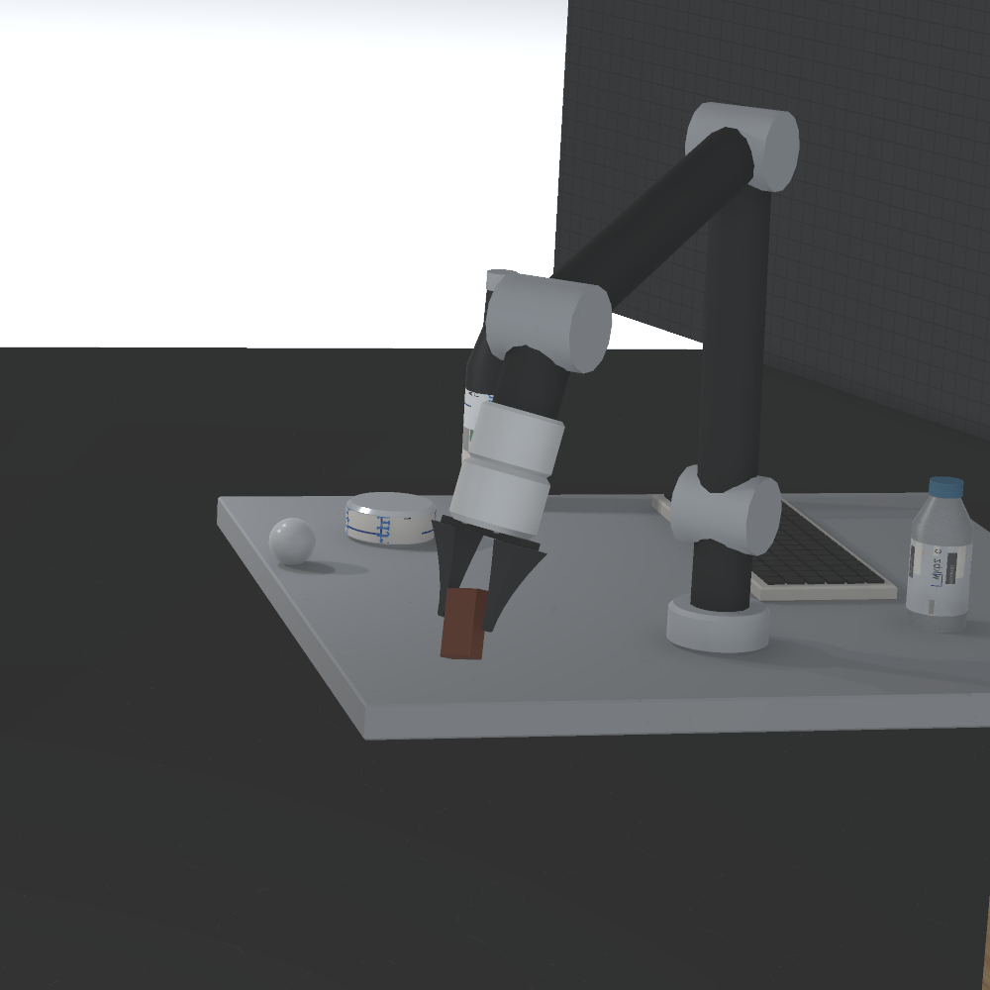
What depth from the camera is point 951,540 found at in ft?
11.37

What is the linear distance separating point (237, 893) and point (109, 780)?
480mm

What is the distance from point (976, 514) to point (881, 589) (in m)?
3.60

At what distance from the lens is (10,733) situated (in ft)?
18.17

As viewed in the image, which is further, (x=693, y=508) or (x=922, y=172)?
(x=922, y=172)

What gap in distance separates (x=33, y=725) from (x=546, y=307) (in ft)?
8.97

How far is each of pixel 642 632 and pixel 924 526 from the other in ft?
0.88

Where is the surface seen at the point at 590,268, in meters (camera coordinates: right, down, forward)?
(0.074, -0.174, 3.039)

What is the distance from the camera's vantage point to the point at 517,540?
2981 millimetres

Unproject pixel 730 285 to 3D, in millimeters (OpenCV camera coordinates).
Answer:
(197, -175, 3305)

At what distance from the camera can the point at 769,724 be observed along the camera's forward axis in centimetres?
325.9

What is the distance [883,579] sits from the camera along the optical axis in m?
3.59

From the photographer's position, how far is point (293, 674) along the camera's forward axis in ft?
19.35

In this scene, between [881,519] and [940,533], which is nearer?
[940,533]

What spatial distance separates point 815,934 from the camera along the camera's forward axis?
4889mm

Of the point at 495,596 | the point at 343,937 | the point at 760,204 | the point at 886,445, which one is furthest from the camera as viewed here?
the point at 886,445

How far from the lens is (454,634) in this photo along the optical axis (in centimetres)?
300.9
